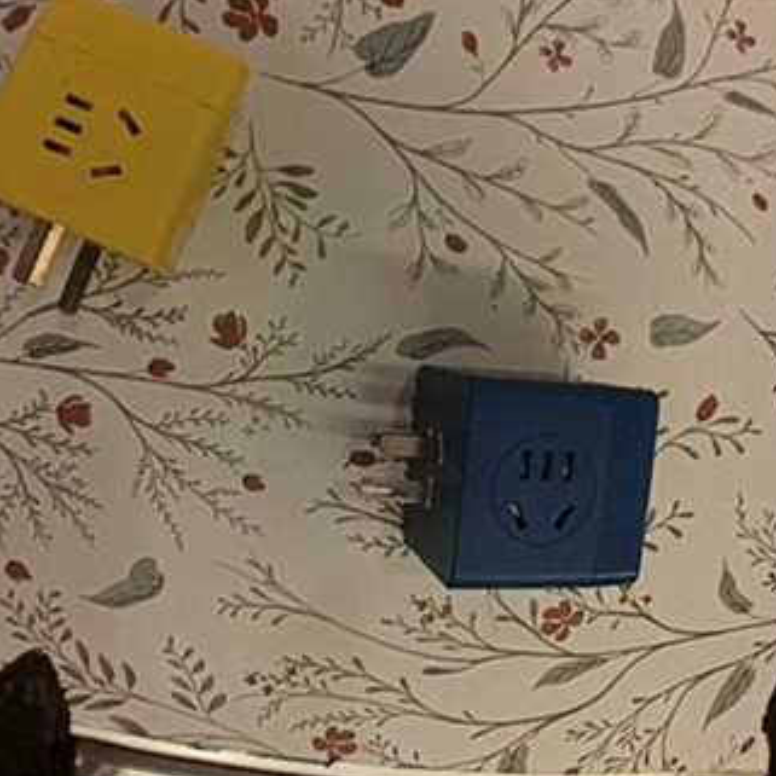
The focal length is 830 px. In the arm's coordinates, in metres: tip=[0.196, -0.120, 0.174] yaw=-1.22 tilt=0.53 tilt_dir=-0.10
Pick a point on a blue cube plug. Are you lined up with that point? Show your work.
Blue cube plug: at (533, 472)
Where the gripper would land: (283, 475)
Error right in the picture: about 0.062 m
Error up in the picture: about 0.008 m
Picture right, in the arm's axes = (cos(yaw), sin(yaw)) = (cos(-1.22), sin(-1.22)) = (0.344, -0.939)
Picture up, in the arm's axes = (-sin(yaw), cos(yaw)) = (0.939, 0.344)
Move = error right * picture right + error up * picture up = 0.062 * (0.344, -0.939) + 0.008 * (0.939, 0.344) = (0.029, -0.055) m
Target = tip + move = (0.196, -0.120) + (0.029, -0.055) = (0.225, -0.175) m
Length of the move = sqrt(0.029^2 + (-0.055)^2) = 0.062 m
Lined up (within 0.02 m)? 0.062 >= 0.02, so no
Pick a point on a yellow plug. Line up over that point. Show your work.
Yellow plug: at (102, 136)
Where the gripper would land: (283, 475)
Error right in the picture: about -0.053 m
Error up in the picture: about 0.095 m
Picture right, in the arm's axes = (cos(yaw), sin(yaw)) = (cos(-1.22), sin(-1.22)) = (0.344, -0.939)
Picture up, in the arm's axes = (-sin(yaw), cos(yaw)) = (0.939, 0.344)
Move = error right * picture right + error up * picture up = -0.053 * (0.344, -0.939) + 0.095 * (0.939, 0.344) = (0.071, 0.082) m
Target = tip + move = (0.196, -0.120) + (0.071, 0.082) = (0.267, -0.038) m
Length of the move = sqrt(0.071^2 + 0.082^2) = 0.108 m
Lined up before the move (within 0.02 m)? 0.108 >= 0.02, so no
